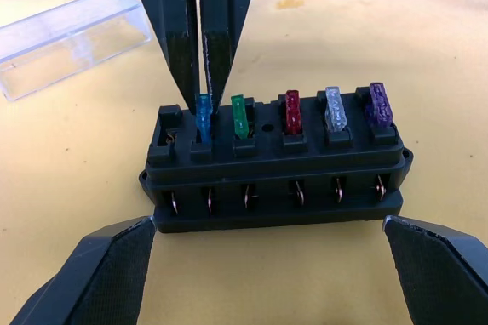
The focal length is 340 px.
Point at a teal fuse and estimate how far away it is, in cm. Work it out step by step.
Location: (204, 116)
Edge pixels: (203, 94), (203, 143)
Size in pixels = 143 - 94 = 49 px
Physical size ~ 1.9 cm
Depth = focal length * physical size / size in pixels = 340 * 1.9 / 49 = 13.2 cm
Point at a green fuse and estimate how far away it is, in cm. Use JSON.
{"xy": [239, 116], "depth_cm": 12.1}
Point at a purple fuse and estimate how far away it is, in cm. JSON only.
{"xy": [379, 103], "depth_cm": 11.9}
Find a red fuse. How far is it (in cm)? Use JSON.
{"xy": [292, 111], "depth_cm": 12.1}
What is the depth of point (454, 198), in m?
0.13
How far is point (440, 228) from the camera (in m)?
0.08
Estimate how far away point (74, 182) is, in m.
0.15
